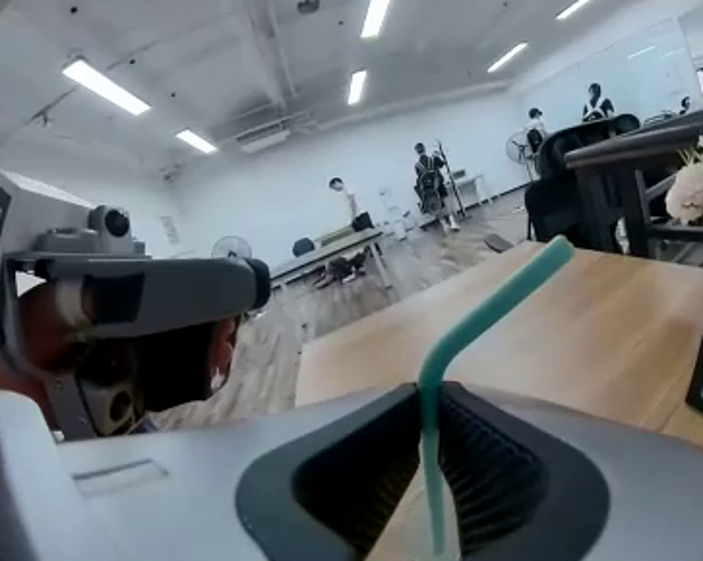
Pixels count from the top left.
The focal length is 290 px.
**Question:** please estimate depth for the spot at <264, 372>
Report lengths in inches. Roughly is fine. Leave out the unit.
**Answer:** 116

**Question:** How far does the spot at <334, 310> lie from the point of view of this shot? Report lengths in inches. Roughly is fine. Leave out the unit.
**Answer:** 150

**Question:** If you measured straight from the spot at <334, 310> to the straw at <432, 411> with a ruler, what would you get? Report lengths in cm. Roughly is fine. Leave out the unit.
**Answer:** 374

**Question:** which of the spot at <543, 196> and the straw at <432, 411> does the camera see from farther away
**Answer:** spot at <543, 196>

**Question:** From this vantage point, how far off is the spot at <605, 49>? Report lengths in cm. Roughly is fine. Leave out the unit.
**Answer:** 277

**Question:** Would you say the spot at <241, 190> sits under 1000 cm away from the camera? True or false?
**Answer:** true

